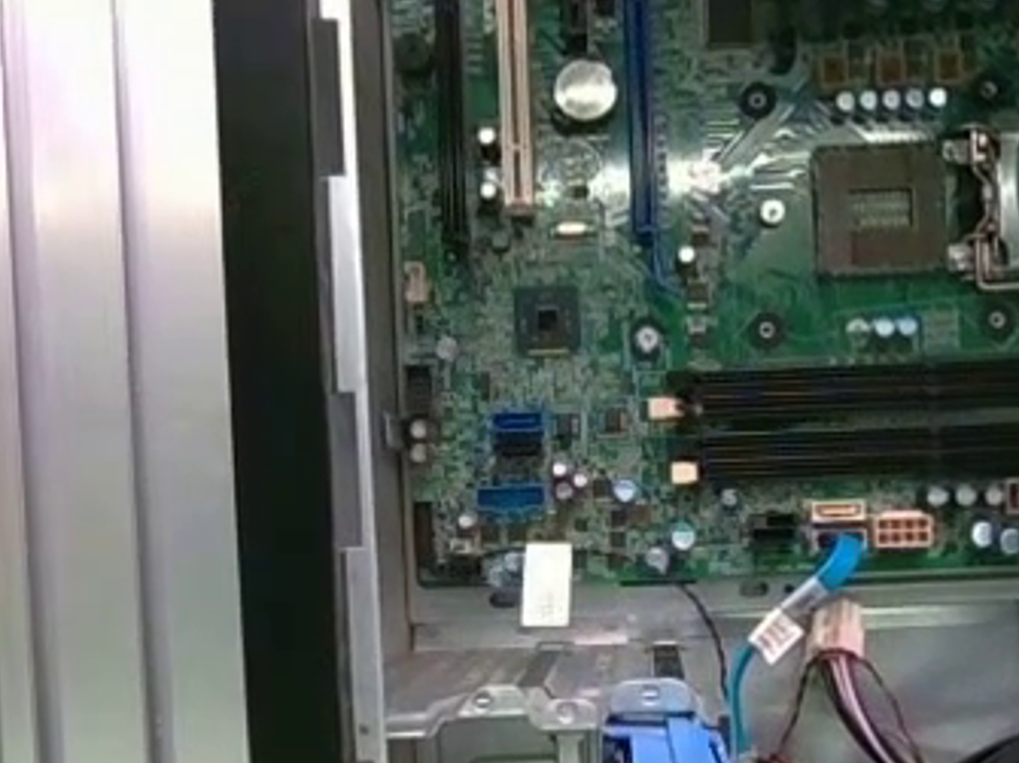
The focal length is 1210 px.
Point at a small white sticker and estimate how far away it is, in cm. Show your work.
Pixel: (546, 557)
Opposite edges: (546, 542), (546, 627)
Size in pixels = 627 - 542 = 85 px
True size ≈ 2.5 cm
Depth = focal length × true size / size in pixels = 1210 × 2.5 / 85 = 35.6 cm
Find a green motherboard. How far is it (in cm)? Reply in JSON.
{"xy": [704, 345], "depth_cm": 39.3}
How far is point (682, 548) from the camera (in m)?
0.389
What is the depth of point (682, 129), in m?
0.392
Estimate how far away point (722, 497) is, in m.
0.387
